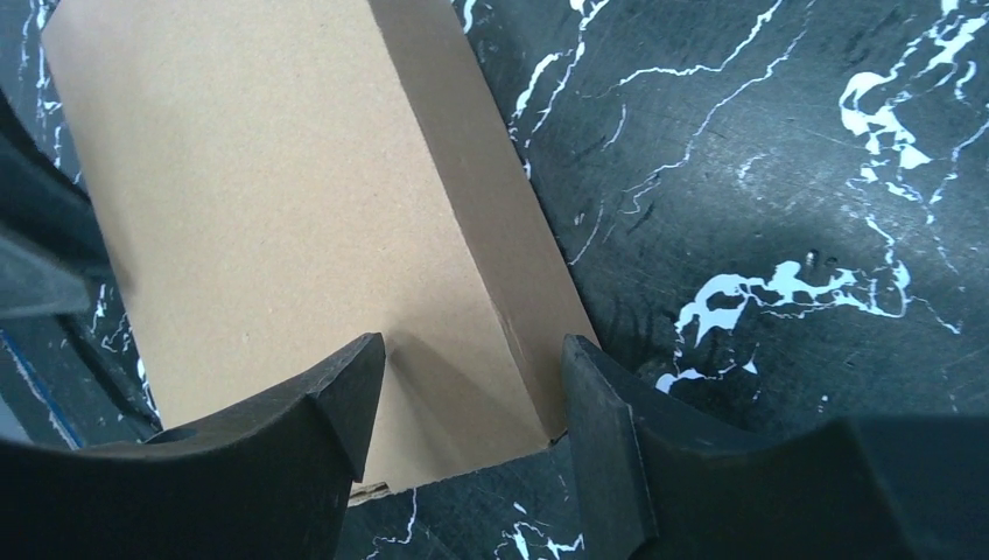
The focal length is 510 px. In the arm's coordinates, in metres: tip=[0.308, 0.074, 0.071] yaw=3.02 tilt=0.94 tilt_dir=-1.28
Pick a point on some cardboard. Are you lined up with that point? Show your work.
Cardboard: pixel (314, 198)
Where the gripper would land if it went straight down: (468, 345)
Error right in the image ~ -0.052 m
Error up in the image ~ 0.045 m
Image right, in the arm's axes = (cos(yaw), sin(yaw)) = (cos(3.02), sin(3.02)) = (-0.993, 0.121)
Image up, in the arm's axes = (-sin(yaw), cos(yaw)) = (-0.121, -0.993)
Move = error right * image right + error up * image up = -0.052 * (-0.993, 0.121) + 0.045 * (-0.121, -0.993) = (0.046, -0.051) m
Target = tip + move = (0.308, 0.074) + (0.046, -0.051) = (0.354, 0.023) m
Distance to move = sqrt(0.046**2 + (-0.051)**2) = 0.069 m
Lined up (within 0.02 m)? 0.069 >= 0.02, so no
